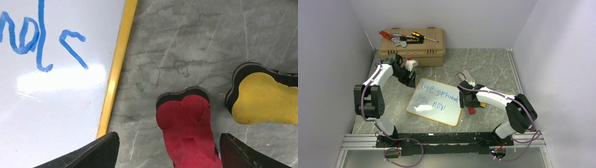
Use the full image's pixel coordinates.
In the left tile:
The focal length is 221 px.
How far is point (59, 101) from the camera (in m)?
0.148
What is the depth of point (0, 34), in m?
0.124
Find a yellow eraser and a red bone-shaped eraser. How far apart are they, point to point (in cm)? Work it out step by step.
Yellow eraser: pixel (286, 101), depth ~ 14.3 cm
Red bone-shaped eraser: pixel (189, 132), depth ~ 14.5 cm
Offset in the image plane ~ 6.6 cm
Depth offset = 14.5 - 14.3 = 0.2 cm
Distance = sqrt(offset in the image plane**2 + depth offset**2) = sqrt(6.6**2 + 0.2**2) = 6.6 cm
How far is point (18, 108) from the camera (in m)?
0.149
